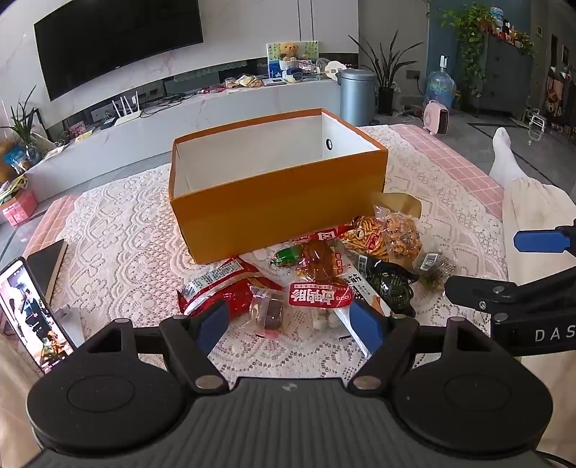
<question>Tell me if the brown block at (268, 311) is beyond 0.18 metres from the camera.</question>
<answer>yes</answer>
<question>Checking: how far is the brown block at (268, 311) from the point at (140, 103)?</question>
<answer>around 1.903 metres</answer>
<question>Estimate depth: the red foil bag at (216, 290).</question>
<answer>around 0.299 metres</answer>
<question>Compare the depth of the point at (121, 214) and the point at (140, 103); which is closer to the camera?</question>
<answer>the point at (121, 214)</answer>
